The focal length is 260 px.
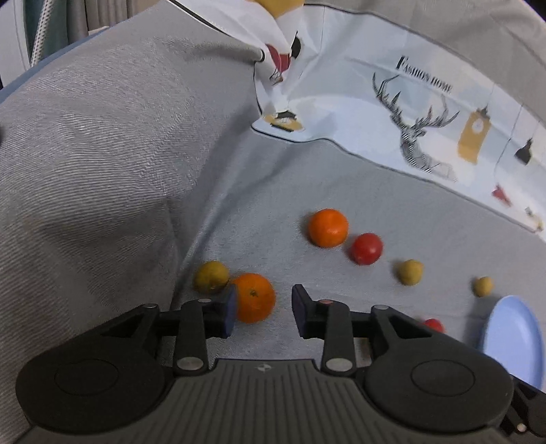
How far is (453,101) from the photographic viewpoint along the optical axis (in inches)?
13.43

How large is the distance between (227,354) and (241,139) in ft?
0.779

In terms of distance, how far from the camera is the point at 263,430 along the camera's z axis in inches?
1.51

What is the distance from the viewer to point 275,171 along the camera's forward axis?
0.291 meters

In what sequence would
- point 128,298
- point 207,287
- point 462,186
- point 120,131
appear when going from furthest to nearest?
point 462,186 → point 207,287 → point 128,298 → point 120,131

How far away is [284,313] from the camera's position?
20.6 centimetres

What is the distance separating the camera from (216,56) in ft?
0.552

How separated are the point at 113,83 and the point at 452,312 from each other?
1.183 feet

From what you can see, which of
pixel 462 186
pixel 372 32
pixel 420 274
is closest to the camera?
pixel 420 274

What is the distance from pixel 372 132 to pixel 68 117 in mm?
414

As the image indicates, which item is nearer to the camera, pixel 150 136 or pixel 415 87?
pixel 150 136

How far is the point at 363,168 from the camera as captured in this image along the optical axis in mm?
321

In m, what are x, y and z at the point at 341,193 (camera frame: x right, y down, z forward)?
(0.087, -0.042, 0.287)

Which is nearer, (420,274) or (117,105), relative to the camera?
(117,105)

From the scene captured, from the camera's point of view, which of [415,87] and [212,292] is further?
[415,87]

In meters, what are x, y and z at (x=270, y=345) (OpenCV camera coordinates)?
(0.003, 0.093, 0.189)

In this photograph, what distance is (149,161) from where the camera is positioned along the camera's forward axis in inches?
4.31

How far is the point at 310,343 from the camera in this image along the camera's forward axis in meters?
0.193

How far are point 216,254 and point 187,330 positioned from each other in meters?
0.153

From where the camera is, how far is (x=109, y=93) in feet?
0.310

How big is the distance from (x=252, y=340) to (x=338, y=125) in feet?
1.042

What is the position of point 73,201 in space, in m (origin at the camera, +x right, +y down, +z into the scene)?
(-0.072, -0.010, 0.074)

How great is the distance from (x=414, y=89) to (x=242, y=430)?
510 millimetres
